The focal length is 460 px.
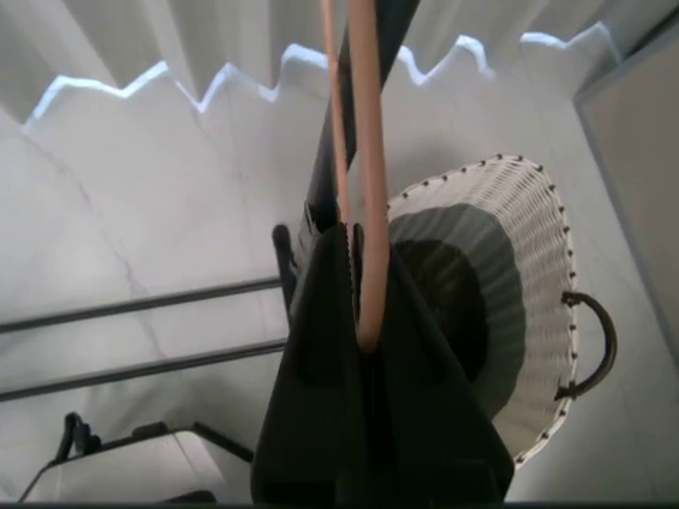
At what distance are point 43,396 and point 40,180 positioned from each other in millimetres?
489

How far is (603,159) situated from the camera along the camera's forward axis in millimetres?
1211

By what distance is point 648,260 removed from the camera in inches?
45.19

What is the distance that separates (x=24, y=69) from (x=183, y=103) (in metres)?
0.340

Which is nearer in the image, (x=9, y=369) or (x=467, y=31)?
(x=9, y=369)

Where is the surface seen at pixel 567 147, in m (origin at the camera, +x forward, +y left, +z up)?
(1.224, -0.593, 0.279)

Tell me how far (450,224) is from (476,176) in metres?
0.172

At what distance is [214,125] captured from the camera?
1.103m

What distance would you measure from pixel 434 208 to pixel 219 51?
613 millimetres

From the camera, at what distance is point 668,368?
1.147m

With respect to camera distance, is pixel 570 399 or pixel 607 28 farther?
pixel 607 28

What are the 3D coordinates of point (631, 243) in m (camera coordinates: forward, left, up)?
(1.185, -0.731, 0.027)

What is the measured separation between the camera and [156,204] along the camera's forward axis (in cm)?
105.0

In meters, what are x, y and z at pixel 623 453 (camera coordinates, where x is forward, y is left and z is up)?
(1.090, -0.656, -0.461)

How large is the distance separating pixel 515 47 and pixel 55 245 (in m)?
1.265

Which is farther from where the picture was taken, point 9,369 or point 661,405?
point 661,405

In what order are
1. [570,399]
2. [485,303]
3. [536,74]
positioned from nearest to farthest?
[570,399], [485,303], [536,74]

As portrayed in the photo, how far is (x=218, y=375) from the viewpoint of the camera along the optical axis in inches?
39.24

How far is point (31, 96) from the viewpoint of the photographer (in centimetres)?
101.0

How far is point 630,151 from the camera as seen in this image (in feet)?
3.728

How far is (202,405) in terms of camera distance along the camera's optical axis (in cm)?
98.5

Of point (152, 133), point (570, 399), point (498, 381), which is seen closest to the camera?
point (570, 399)

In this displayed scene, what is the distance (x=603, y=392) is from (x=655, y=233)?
1.293 feet
